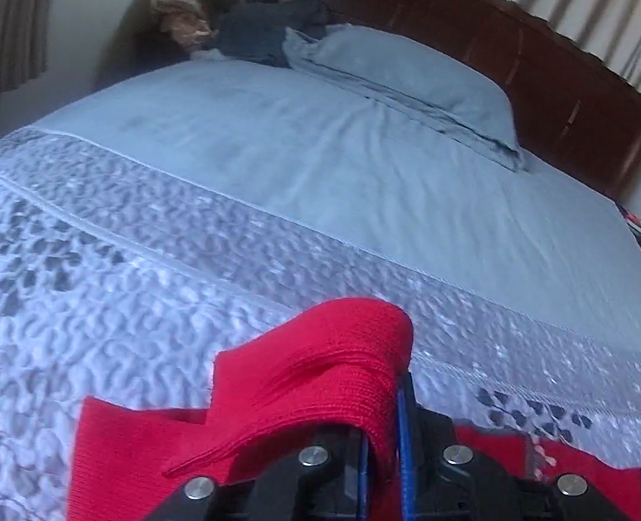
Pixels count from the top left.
Question: Compute the depth difference, the surface at <203, 360> minus the surface at <323, 360>.
A: 4.8in
B: 7.3in
C: 3.1in
Answer: B

Question: Is the surface at <210, 276> or is the surface at <461, 87> the farther one from the camera?
A: the surface at <461, 87>
B: the surface at <210, 276>
Answer: A

Question: Quick one: the surface at <280, 92> nearer the lens than the surface at <583, 396>?
A: Yes
B: No
Answer: B

Question: Report the depth value at the surface at <426, 326>.
A: 7.9in
B: 17.1in
Answer: B

